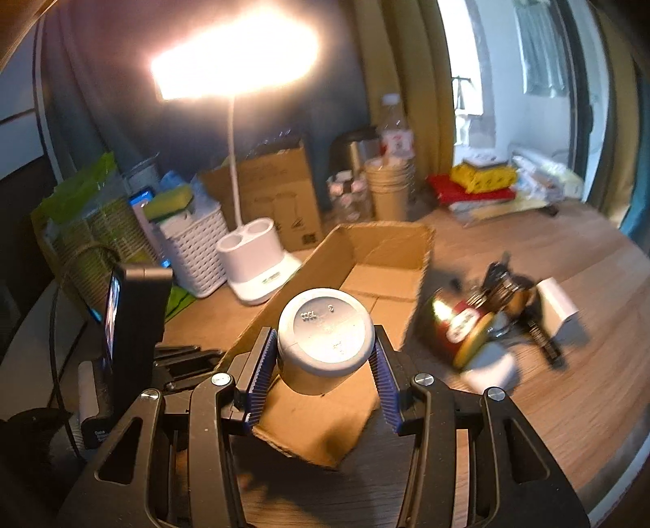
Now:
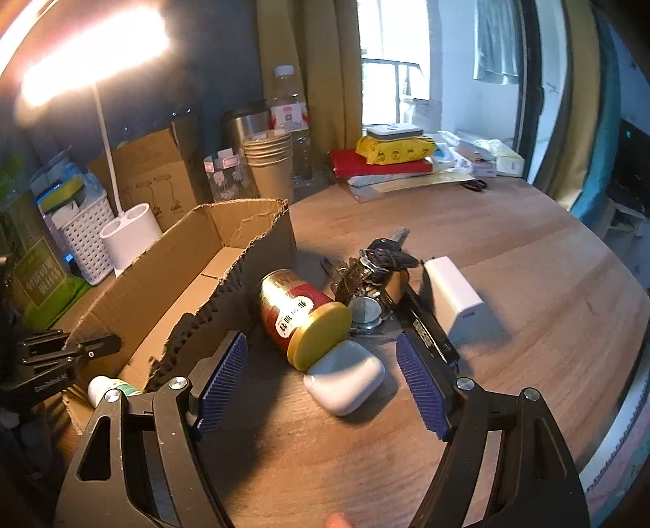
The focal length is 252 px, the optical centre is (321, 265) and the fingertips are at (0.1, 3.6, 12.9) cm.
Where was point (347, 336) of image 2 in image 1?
[487, 340]
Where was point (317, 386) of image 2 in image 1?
[474, 378]
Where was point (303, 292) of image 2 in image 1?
[465, 307]
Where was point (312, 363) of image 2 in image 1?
[467, 361]
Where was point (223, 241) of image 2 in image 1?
[356, 259]
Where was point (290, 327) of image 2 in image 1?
[462, 334]
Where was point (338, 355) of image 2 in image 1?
[484, 354]
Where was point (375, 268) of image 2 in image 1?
[515, 289]
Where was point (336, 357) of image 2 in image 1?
[484, 356]
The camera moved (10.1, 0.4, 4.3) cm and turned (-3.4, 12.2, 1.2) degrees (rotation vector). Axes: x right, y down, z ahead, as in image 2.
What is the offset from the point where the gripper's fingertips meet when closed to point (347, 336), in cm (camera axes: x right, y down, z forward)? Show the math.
Same point in image 1: (487, 340)
Lens distortion: too large to triangulate
Depth by eye ≈ 18.6 cm
Right of the camera ≈ 2.0 cm
Down from the camera ≈ 5.4 cm
Offset = (right, down, depth) - fingertips = (2.0, 5.4, 18.6) - (0.1, 3.6, 12.9) = (1.9, 1.8, 5.7) cm
Between the fingers? no
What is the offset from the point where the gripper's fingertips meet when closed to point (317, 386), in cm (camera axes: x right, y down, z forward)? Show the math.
Same point in image 1: (474, 378)
Lens distortion: too large to triangulate
Depth by eye ≈ 15.4 cm
Right of the camera ≈ -0.3 cm
Down from the camera ≈ 8.0 cm
Offset = (right, down, depth) - fingertips = (-0.3, 8.0, 15.4) - (0.1, 3.6, 12.9) = (-0.4, 4.4, 2.5) cm
Between the fingers? no
